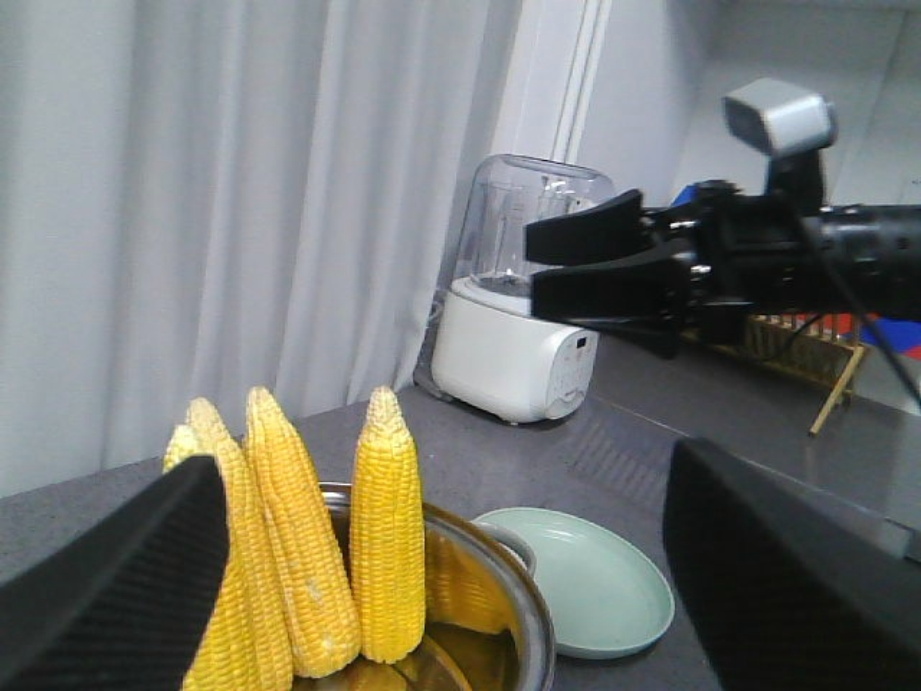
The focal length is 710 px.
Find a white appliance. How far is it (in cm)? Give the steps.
Position in the image: (515, 366)
Opposite edges: (501, 417), (552, 162)
Apparent size = √((552 − 501)² + (417 − 162)²) = 260 px
True size ≈ 36.1 cm
Depth = focal length × true size / apparent size = 710 × 36.1 / 260 = 98.6 cm
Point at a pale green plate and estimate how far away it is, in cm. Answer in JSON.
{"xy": [609, 598], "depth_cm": 66.0}
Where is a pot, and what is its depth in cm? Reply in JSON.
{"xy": [487, 641], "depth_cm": 45.4}
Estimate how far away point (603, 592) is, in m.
0.67
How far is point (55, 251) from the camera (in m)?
0.61
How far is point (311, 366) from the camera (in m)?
0.92
